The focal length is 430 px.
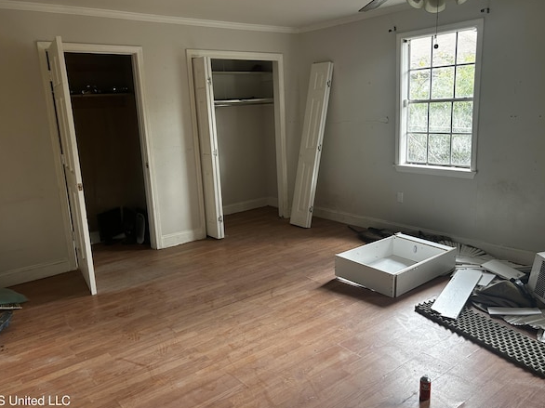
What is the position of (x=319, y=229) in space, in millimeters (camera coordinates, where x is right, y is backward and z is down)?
(590, -5418, 314)

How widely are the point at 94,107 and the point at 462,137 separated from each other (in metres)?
4.11

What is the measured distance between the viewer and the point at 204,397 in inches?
93.8

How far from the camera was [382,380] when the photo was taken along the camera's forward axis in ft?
8.05

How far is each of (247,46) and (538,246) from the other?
3815 mm

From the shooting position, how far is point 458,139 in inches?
171

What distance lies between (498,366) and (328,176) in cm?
350

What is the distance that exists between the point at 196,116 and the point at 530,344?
12.6 feet

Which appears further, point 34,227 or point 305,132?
point 305,132

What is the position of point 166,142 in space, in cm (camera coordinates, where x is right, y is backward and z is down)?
(-118, -480, -68)

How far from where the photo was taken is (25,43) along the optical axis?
149 inches

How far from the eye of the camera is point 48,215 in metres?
4.13

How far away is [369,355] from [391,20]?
3.57 metres

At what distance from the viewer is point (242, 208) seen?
6.46 m

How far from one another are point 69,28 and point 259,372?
11.5 feet

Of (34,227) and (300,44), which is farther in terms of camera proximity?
(300,44)

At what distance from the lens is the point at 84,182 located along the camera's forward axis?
5189 millimetres

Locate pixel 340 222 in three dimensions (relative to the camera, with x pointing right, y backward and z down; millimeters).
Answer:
(898, -5664, 243)

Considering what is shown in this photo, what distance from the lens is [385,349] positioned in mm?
2755

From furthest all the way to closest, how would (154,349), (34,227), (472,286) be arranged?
(34,227) > (472,286) > (154,349)

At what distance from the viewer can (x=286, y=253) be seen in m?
4.61

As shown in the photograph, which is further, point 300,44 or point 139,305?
point 300,44

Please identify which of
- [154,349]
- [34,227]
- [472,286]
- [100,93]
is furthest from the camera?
[100,93]
